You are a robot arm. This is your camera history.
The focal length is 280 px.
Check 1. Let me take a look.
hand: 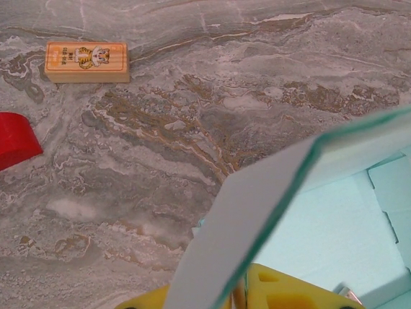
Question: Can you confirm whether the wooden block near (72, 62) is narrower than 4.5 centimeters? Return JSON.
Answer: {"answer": true}

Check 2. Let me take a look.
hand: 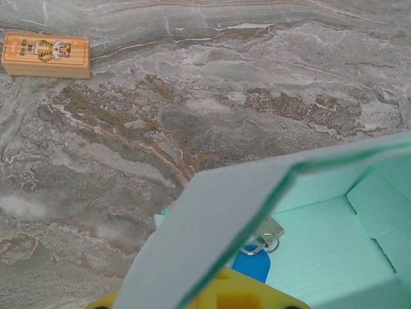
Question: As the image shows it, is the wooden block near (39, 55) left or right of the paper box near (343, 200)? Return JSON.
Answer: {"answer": "left"}

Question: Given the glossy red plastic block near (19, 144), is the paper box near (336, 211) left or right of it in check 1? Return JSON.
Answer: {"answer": "right"}

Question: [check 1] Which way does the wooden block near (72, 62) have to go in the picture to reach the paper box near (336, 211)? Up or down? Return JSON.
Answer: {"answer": "down"}

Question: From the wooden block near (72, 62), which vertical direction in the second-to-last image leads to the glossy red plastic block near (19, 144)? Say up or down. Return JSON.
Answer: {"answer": "down"}

